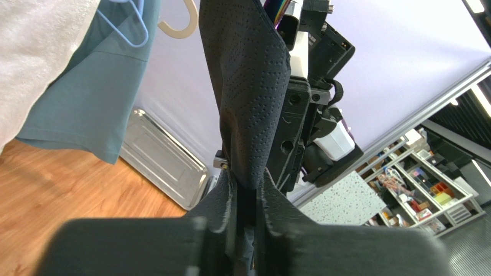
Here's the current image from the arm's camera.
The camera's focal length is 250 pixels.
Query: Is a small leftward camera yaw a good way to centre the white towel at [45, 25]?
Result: Yes.
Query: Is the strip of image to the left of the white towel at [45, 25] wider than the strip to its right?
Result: No.
